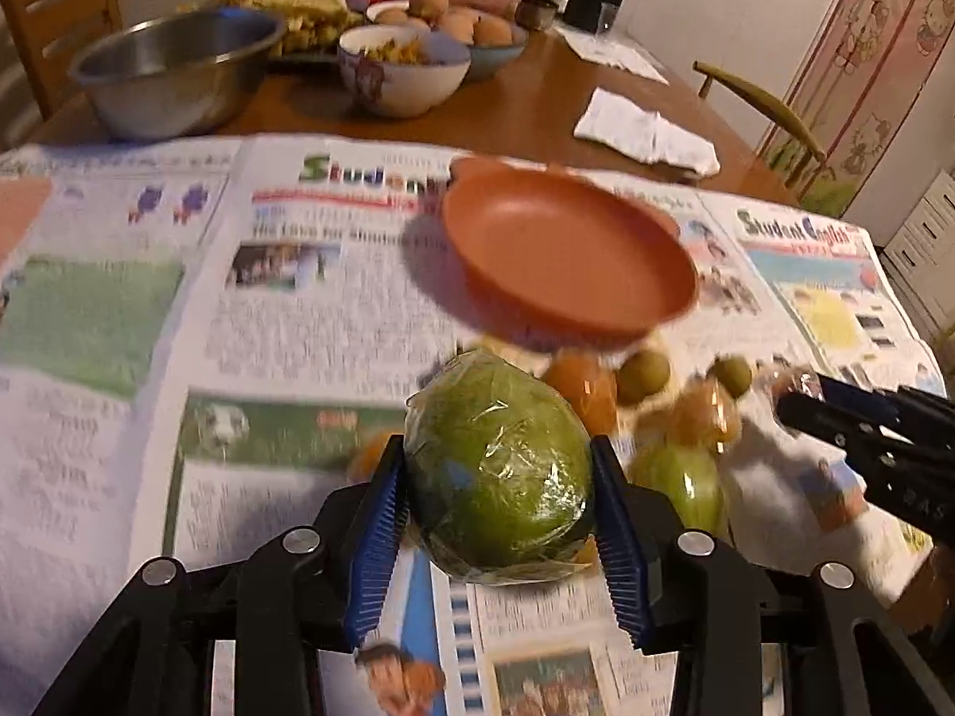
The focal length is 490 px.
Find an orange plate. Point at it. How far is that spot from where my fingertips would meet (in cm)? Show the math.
Where the fingertips would meet: pixel (494, 460), depth ≈ 13.1 cm
Orange plate: pixel (582, 257), depth ≈ 29.8 cm
Forward = object depth - fingertip depth = 29.8 - 13.1 = 16.7 cm
Right of the fingertips ≈ 5.4 cm
Down from the fingertips ≈ -8.2 cm
Straight-line distance = √(forward² + right² + down²) = √(16.7² + 5.4² + (-8.2)²) = 19.4 cm
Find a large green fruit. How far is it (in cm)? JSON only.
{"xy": [494, 443], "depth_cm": 9.6}
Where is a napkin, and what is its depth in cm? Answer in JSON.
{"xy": [613, 121], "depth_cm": 48.3}
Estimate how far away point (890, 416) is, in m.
0.190
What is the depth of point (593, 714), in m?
0.134
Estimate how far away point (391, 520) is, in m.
0.096
